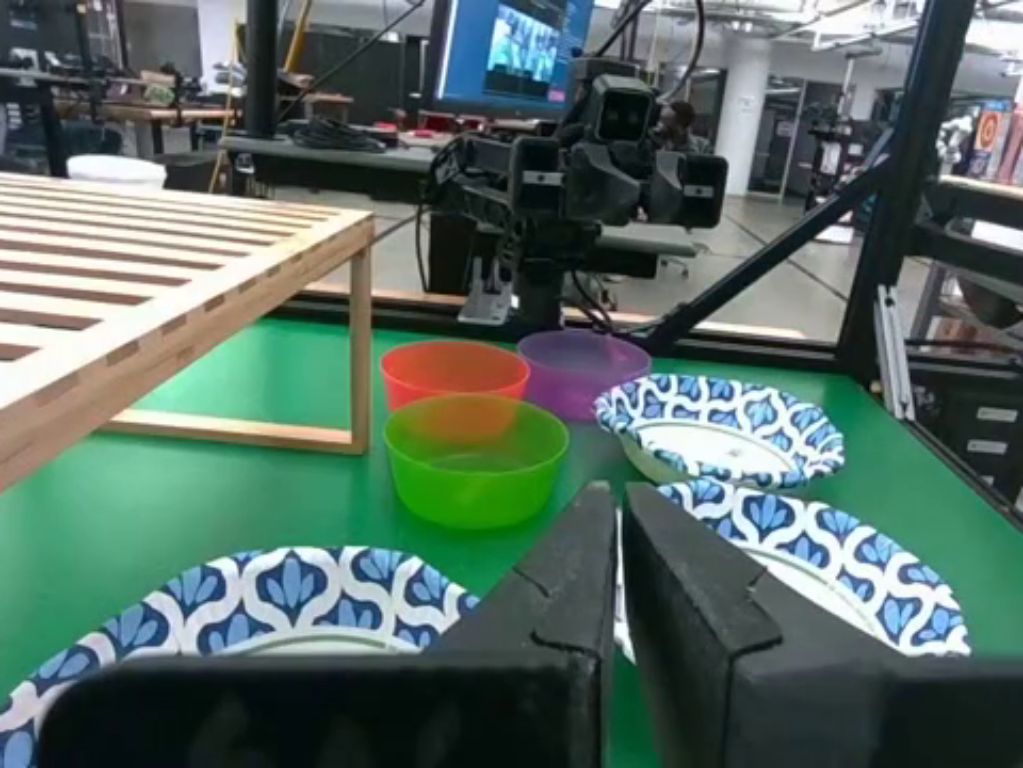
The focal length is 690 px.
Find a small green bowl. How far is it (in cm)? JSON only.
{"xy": [476, 444], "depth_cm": 50.1}
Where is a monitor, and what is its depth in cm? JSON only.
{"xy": [504, 41], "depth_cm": 109.3}
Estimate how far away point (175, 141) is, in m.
4.67
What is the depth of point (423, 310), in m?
0.80
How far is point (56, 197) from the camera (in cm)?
37.5
